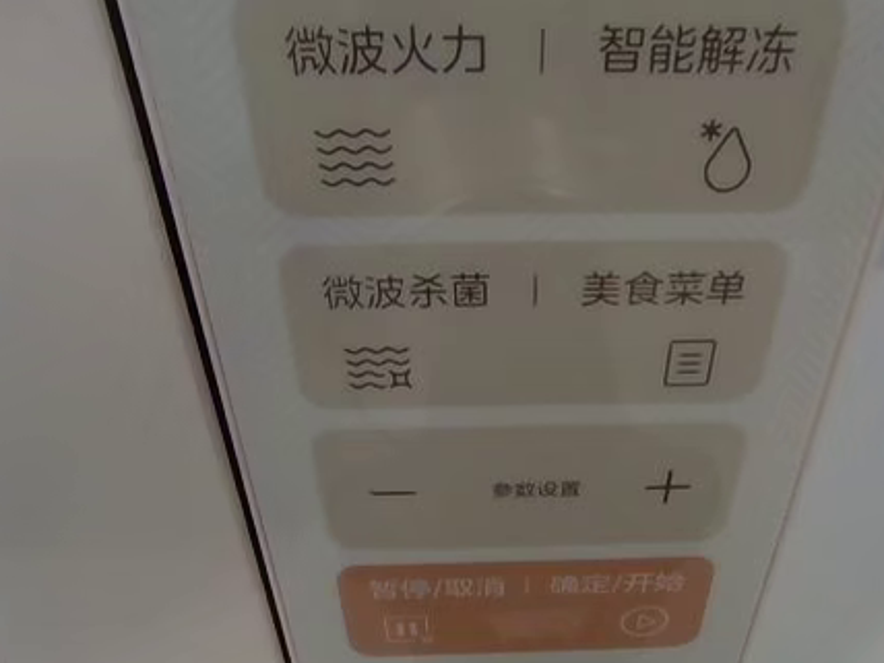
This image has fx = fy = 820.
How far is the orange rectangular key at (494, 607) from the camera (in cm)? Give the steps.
Real size ≈ 5.8 cm
Edge pixels: (344, 612), (708, 602)
Size in the image = √((708 − 344)² + (612 − 602)²) = 364 px
Distance = focal length × real size ÷ size in the image = 820 × 5.8 ÷ 364 = 13.1 cm
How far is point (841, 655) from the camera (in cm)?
22.9
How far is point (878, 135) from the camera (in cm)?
8.5
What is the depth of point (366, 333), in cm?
9.7
